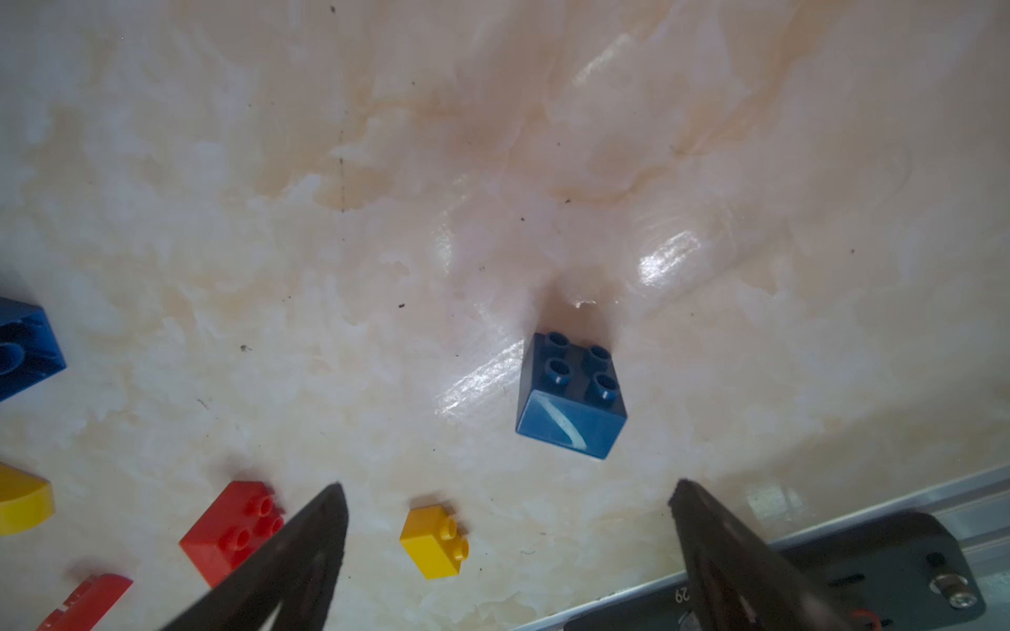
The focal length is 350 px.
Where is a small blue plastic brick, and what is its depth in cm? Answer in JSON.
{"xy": [573, 415], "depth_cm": 11.1}
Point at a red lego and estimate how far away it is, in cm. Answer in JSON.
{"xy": [240, 520], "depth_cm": 17.5}
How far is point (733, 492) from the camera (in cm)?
16.1
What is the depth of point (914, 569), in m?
0.163
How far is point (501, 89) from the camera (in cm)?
10.5
